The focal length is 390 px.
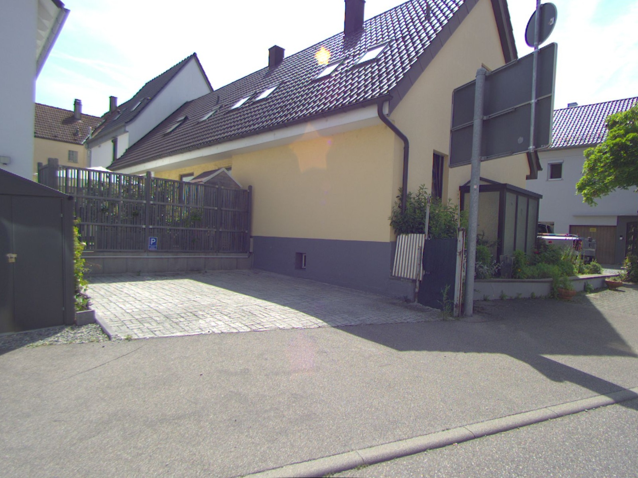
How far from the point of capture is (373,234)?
27.7ft

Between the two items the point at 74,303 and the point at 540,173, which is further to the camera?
the point at 540,173

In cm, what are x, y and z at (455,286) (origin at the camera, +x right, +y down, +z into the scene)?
(242, 80, 690)

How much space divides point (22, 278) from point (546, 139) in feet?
23.8

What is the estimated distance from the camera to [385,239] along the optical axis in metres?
8.20

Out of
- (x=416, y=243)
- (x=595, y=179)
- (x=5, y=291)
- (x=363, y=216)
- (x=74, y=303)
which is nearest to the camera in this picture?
(x=5, y=291)

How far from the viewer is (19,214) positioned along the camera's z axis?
15.5 feet

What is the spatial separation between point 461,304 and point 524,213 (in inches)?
207

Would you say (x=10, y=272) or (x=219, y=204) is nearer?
(x=10, y=272)

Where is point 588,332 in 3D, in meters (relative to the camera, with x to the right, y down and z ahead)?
(4.20, 1.40, 6.08)

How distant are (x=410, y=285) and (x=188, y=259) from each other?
600cm

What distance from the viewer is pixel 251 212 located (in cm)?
1176

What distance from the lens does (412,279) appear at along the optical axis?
7.67m

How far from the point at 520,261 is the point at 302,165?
6189 millimetres

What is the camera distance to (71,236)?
592cm

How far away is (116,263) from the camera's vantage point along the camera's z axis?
932 centimetres

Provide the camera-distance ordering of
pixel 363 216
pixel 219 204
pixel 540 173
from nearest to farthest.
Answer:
pixel 363 216 → pixel 219 204 → pixel 540 173

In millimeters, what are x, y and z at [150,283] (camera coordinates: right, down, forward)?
(-3405, 871, 7969)

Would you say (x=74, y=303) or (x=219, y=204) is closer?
(x=74, y=303)

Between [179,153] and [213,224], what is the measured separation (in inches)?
173

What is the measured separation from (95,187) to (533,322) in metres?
9.36

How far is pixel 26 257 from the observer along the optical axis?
15.6 ft

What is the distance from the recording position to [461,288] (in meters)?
7.17
